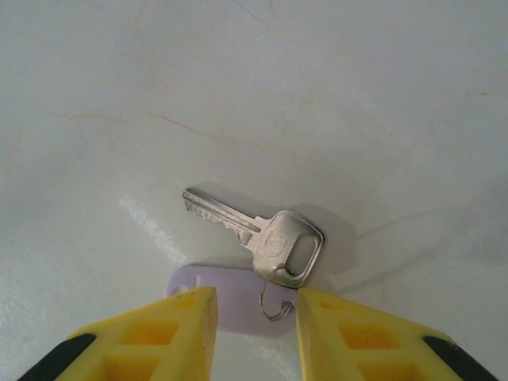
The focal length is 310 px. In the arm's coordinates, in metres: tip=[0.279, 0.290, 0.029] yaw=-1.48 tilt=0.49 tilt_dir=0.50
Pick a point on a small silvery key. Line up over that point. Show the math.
Small silvery key: pixel (255, 230)
Spot straight below the gripper: (266, 285)
Gap right in the image: about -0.004 m
Gap up in the image: about 0.019 m
Image right, in the arm's axes = (cos(yaw), sin(yaw)) = (cos(-1.48), sin(-1.48)) = (0.091, -0.996)
Image up, in the arm's axes = (-sin(yaw), cos(yaw)) = (0.996, 0.091)
Move = gap right * image right + gap up * image up = -0.004 * (0.091, -0.996) + 0.019 * (0.996, 0.091) = (0.019, 0.006) m
Goal = tip + move = (0.279, 0.290) + (0.019, 0.006) = (0.298, 0.296) m
Length of the move = sqrt(0.019^2 + 0.006^2) = 0.01992 m
Lined up before moving (within 0.02 m)? 0.01992 < 0.02, so yes
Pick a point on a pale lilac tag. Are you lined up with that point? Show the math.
Pale lilac tag: pixel (233, 309)
Spot straight below the gripper: (266, 285)
Gap right in the image: about -0.012 m
Gap up in the image: about -0.010 m
Image right, in the arm's axes = (cos(yaw), sin(yaw)) = (cos(-1.48), sin(-1.48)) = (0.091, -0.996)
Image up, in the arm's axes = (-sin(yaw), cos(yaw)) = (0.996, 0.091)
Move = gap right * image right + gap up * image up = -0.012 * (0.091, -0.996) + (-0.010) * (0.996, 0.091) = (-0.011, 0.011) m
Goal = tip + move = (0.279, 0.290) + (-0.011, 0.011) = (0.268, 0.301) m
Length of the move = sqrt((-0.011)^2 + 0.011^2) = 0.016 m
Lined up (within 0.02 m)? 0.016 < 0.02, so yes
